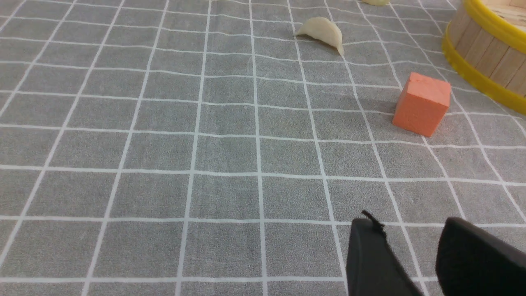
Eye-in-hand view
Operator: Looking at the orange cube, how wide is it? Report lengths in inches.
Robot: 1.5 in
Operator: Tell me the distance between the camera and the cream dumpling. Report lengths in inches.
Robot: 16.4 in
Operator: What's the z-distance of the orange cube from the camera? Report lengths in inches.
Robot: 12.0 in
